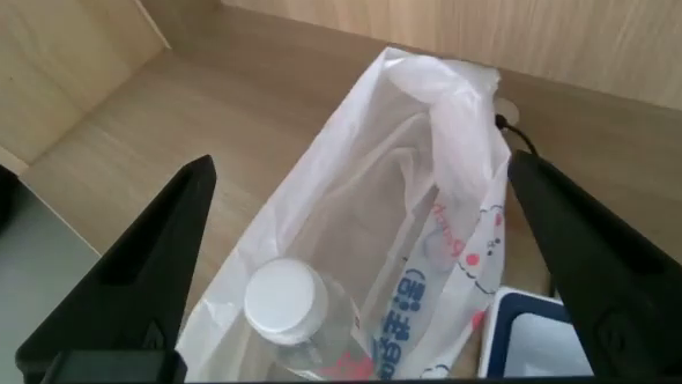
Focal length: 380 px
The distance from the camera to the spot at (512, 233) is 36.6 centimetres.
The distance of the spot at (452, 133) from the spot at (607, 185) is about 16.9 centimetres.
The distance from the camera to the spot at (407, 274) is 36.0 centimetres.
The actual distance between the spot at (269, 87) and the spot at (512, 233) is close to 38.3 centimetres.
